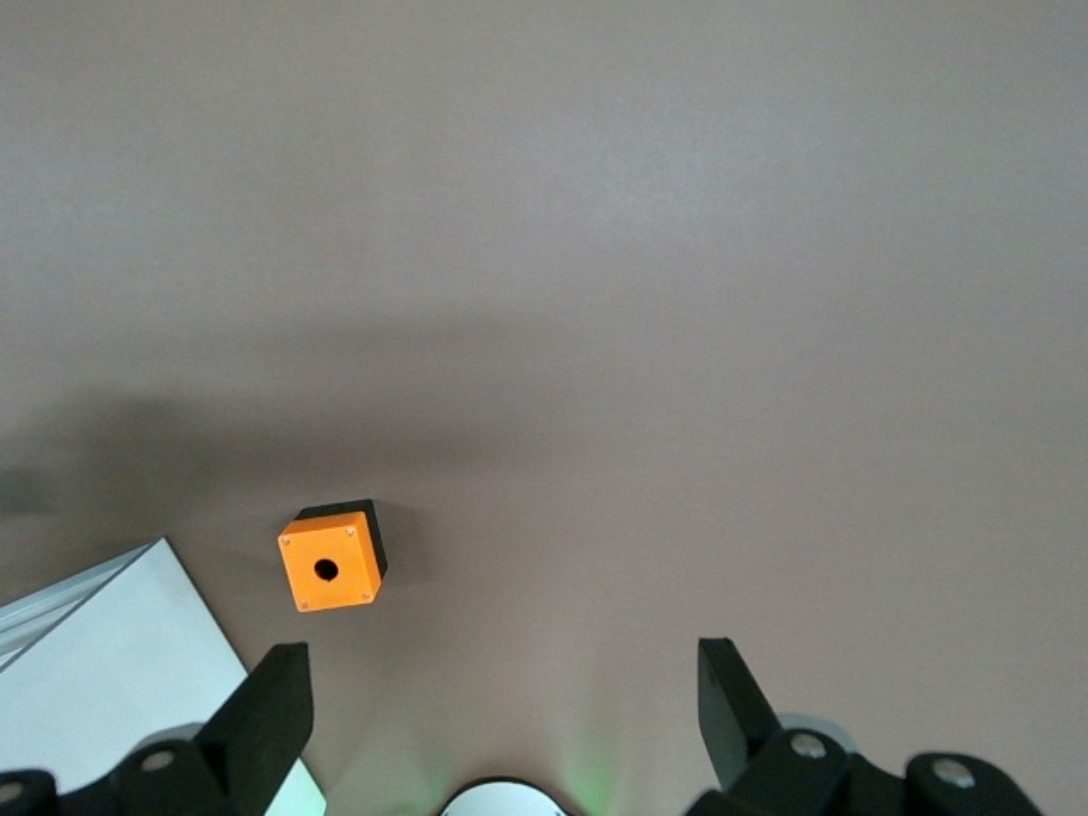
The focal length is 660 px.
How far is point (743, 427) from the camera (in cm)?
62.9
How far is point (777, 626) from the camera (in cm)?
68.7
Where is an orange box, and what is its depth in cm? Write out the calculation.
Pixel: (330, 548)
Edge pixels: (324, 505), (341, 605)
Size in the image = sqrt((341 - 324)^2 + (605 - 505)^2) = 101 px
Physical size: about 9.7 cm
Distance = focal length * physical size / size in the image = 660 * 9.7 / 101 = 63.4 cm
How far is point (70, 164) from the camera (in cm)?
56.0
